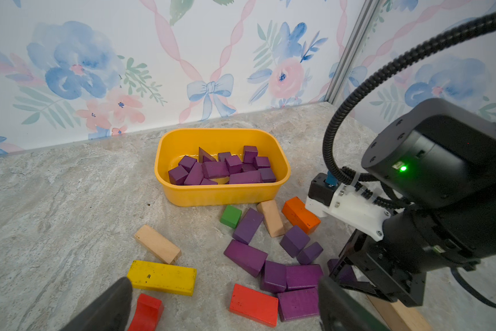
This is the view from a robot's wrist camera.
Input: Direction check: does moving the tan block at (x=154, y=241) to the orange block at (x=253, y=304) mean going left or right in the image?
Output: right
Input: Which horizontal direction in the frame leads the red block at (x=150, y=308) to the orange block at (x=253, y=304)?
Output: right
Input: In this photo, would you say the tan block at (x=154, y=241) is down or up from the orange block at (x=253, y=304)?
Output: up
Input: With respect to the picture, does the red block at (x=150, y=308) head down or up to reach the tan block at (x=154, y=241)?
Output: up
